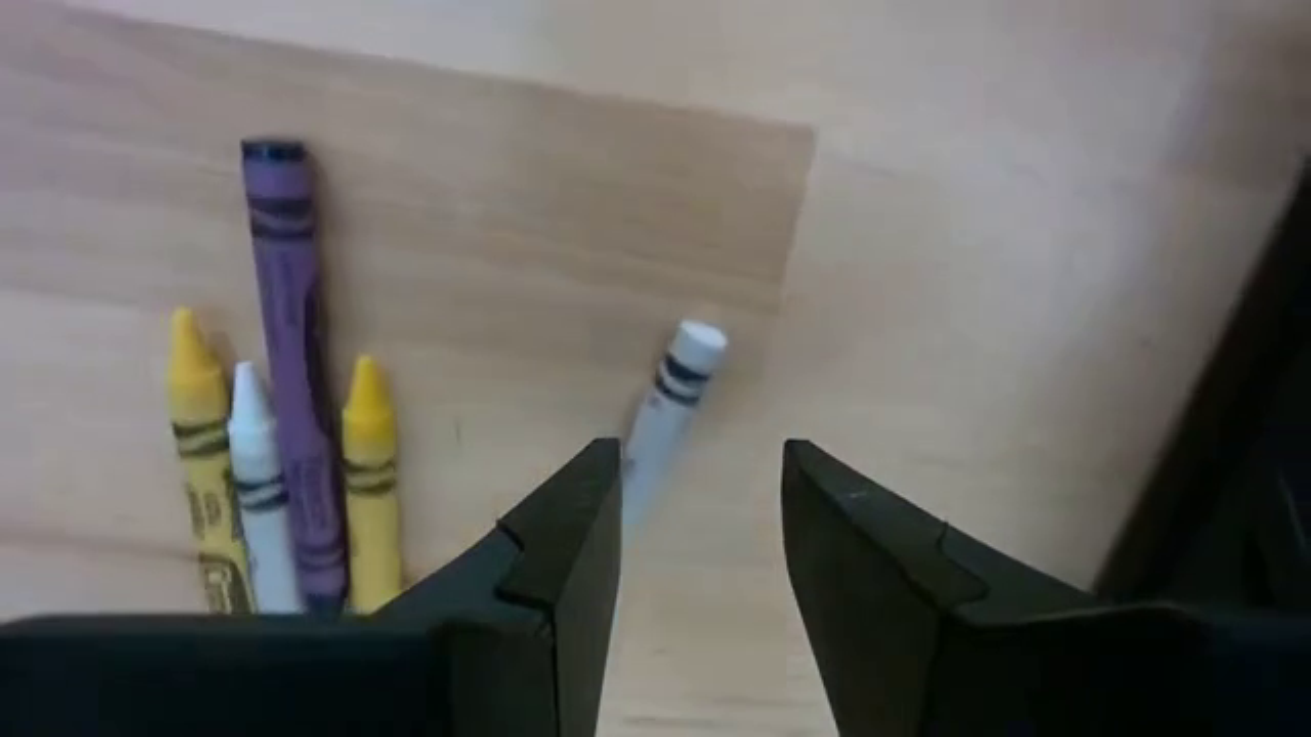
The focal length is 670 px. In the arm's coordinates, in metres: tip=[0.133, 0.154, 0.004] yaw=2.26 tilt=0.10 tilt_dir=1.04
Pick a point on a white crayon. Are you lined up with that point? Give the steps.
White crayon: at (699, 347)
Where the gripper would land: (709, 437)
Error right in the image ~ -0.002 m
Error up in the image ~ 0.018 m
Image right, in the arm's axes = (cos(yaw), sin(yaw)) = (cos(2.26), sin(2.26)) = (-0.636, 0.772)
Image up, in the arm's axes = (-sin(yaw), cos(yaw)) = (-0.772, -0.636)
Move = error right * image right + error up * image up = -0.002 * (-0.636, 0.772) + 0.018 * (-0.772, -0.636) = (-0.013, -0.013) m
Goal = tip + move = (0.133, 0.154) + (-0.013, -0.013) = (0.120, 0.141) m
Length of the move = sqrt((-0.013)**2 + (-0.013)**2) = 0.018 m
Lined up (within 0.02 m)? 0.018 < 0.02, so yes
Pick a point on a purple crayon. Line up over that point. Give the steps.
Purple crayon: at (275, 162)
Where the gripper would land: (709, 437)
Error right in the image ~ -0.064 m
Error up in the image ~ 0.049 m
Image right, in the arm's axes = (cos(yaw), sin(yaw)) = (cos(2.26), sin(2.26)) = (-0.636, 0.772)
Image up, in the arm's axes = (-sin(yaw), cos(yaw)) = (-0.772, -0.636)
Move = error right * image right + error up * image up = -0.064 * (-0.636, 0.772) + 0.049 * (-0.772, -0.636) = (0.003, -0.081) m
Goal = tip + move = (0.133, 0.154) + (0.003, -0.081) = (0.136, 0.073) m
Length of the move = sqrt(0.003**2 + (-0.081)**2) = 0.081 m
Lined up already (within 0.02 m)? 0.081 >= 0.02, so no
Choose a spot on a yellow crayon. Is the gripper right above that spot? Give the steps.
Yellow crayon: at (197, 385)
Where the gripper would land: (709, 437)
Error right in the image ~ -0.084 m
Error up in the image ~ 0.014 m
Image right, in the arm's axes = (cos(yaw), sin(yaw)) = (cos(2.26), sin(2.26)) = (-0.636, 0.772)
Image up, in the arm's axes = (-sin(yaw), cos(yaw)) = (-0.772, -0.636)
Move = error right * image right + error up * image up = -0.084 * (-0.636, 0.772) + 0.014 * (-0.772, -0.636) = (0.043, -0.074) m
Goal = tip + move = (0.133, 0.154) + (0.043, -0.074) = (0.176, 0.080) m
Length of the move = sqrt(0.043**2 + (-0.074)**2) = 0.086 m
Lined up (within 0.02 m)? 0.086 >= 0.02, so no
